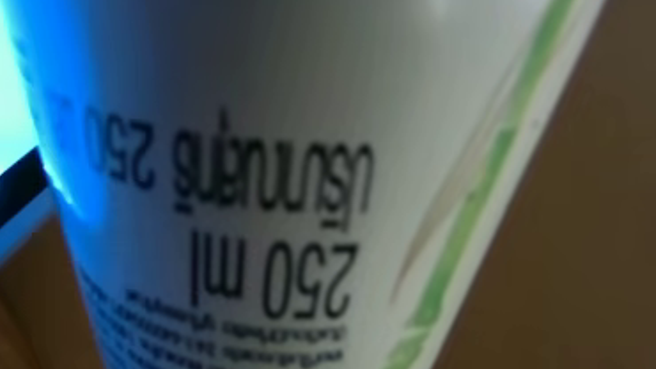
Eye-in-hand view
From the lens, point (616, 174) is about 201 mm away.
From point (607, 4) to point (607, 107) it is 32 mm.
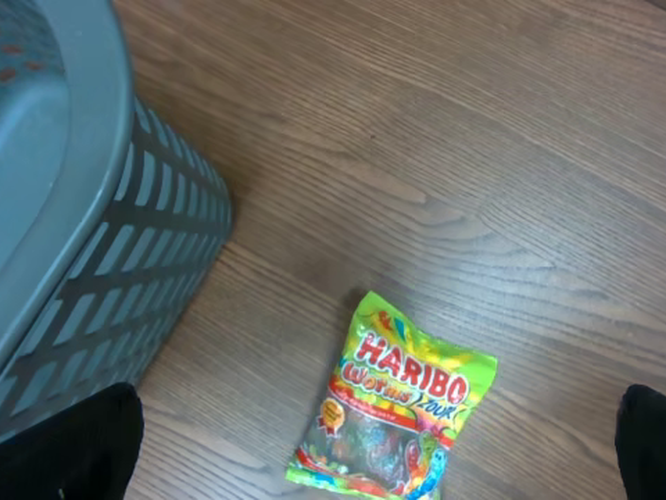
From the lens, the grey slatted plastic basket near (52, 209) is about 162 mm away.
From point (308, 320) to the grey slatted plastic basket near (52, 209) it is 274 mm.
